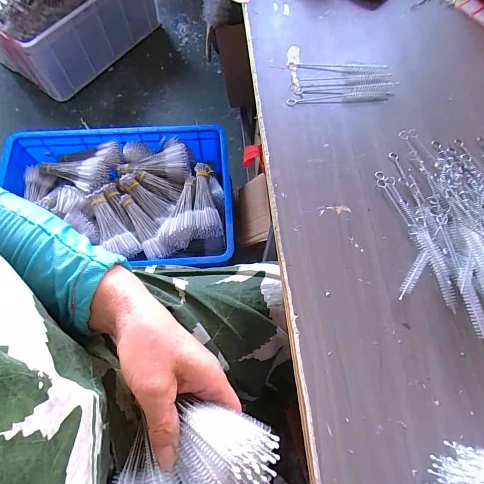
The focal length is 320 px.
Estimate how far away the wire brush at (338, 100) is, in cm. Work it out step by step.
Opposite edges: (286, 102), (392, 95)
True size across the line of sight ≈ 12.8 cm
Size in the image = √((392 - 286)² + (102 - 95)²) = 106 px
Distance from the camera = focal length × true size / size in the image = 320 × 12.8 / 106 = 38.6 cm
